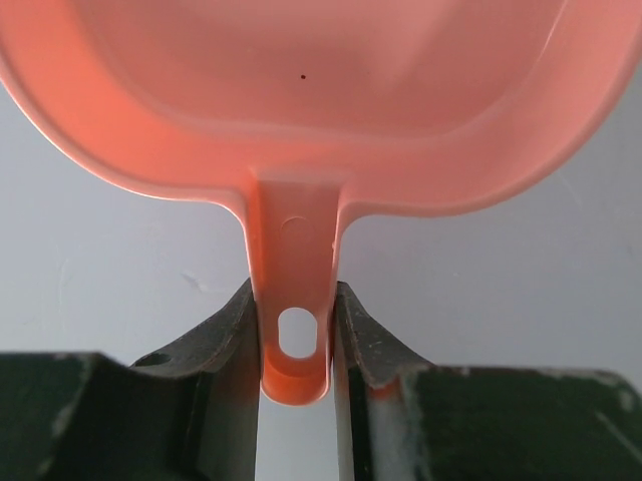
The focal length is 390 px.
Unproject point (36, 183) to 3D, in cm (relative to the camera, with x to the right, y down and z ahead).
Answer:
(-14.3, -3.0, 19.6)

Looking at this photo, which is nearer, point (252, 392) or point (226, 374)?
point (226, 374)

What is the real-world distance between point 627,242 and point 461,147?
0.477 feet

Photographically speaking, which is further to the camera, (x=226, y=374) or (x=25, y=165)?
(x=25, y=165)

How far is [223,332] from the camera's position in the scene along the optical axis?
9.3 cm

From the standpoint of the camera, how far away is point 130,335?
0.206 metres

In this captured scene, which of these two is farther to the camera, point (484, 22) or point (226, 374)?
point (484, 22)

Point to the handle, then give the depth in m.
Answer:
(293,302), 0.118 m

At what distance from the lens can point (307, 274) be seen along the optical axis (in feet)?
0.374

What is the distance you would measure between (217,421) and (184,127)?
0.258ft

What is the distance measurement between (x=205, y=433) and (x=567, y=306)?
0.195 m

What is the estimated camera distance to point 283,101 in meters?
0.115

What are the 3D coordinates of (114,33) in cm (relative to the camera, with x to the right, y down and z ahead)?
(-5.5, -5.6, 10.5)

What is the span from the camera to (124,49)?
107 mm

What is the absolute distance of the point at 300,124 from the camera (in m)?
0.115

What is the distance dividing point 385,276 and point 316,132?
4.05 inches

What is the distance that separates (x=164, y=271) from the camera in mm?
200

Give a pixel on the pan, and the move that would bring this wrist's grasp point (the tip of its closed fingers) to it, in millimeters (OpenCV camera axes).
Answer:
(302, 90), offset (1, -62, -36)

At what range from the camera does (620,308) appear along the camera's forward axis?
193 millimetres
